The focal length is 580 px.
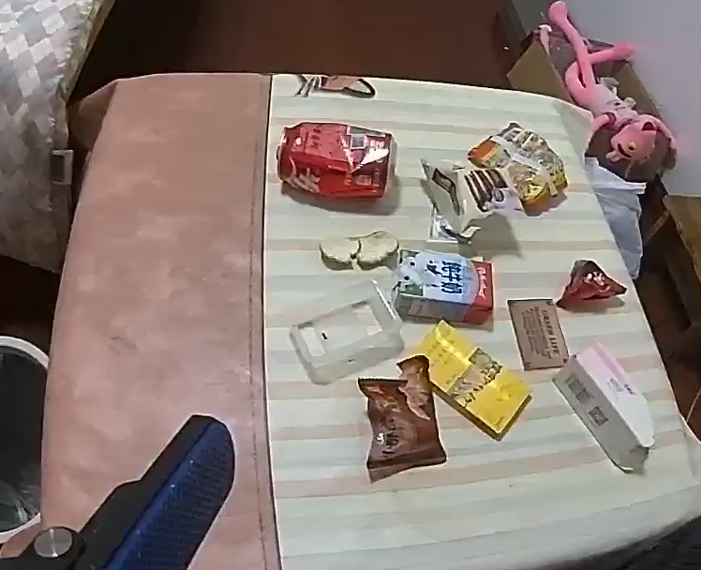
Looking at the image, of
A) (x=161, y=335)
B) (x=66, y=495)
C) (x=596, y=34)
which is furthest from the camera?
(x=596, y=34)

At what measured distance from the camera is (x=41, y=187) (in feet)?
2.270

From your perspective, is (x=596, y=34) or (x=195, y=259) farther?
(x=596, y=34)

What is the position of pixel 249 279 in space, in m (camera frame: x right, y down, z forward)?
(-0.093, -0.004, 0.523)

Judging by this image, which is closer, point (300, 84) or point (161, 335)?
point (161, 335)

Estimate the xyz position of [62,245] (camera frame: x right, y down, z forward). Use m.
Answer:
(-0.431, -0.051, 0.775)

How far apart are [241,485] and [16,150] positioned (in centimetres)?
51.7

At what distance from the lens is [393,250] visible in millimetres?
550

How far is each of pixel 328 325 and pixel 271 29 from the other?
1203 millimetres

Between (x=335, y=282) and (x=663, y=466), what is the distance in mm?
354

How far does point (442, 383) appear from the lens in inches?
18.82

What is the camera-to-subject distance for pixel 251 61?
1365 millimetres

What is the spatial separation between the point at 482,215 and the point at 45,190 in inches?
22.63

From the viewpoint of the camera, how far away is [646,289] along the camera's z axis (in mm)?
1135

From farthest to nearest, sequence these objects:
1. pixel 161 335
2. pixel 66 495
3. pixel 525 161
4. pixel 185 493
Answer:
1. pixel 525 161
2. pixel 161 335
3. pixel 66 495
4. pixel 185 493

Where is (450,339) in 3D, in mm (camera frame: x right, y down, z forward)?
(87, 49, 501)

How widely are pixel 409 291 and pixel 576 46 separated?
3.561 ft

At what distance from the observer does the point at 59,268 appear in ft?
2.627

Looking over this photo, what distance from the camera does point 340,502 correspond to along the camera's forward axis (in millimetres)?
428

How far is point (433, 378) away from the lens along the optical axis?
48.1cm

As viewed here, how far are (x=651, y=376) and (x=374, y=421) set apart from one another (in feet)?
0.944

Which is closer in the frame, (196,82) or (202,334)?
(202,334)

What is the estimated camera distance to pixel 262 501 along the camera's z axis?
0.422 m
